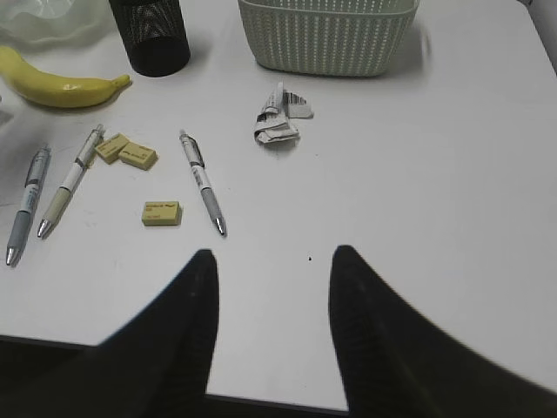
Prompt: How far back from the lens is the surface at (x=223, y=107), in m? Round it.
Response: roughly 0.48 meters

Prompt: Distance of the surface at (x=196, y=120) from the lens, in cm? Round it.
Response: roughly 46 centimeters

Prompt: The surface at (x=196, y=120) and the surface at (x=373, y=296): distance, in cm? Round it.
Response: roughly 40 centimeters

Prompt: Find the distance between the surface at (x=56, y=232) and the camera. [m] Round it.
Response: roughly 0.38 meters

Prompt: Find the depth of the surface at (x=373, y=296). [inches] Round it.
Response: roughly 4 inches

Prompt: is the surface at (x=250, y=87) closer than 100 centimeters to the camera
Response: yes

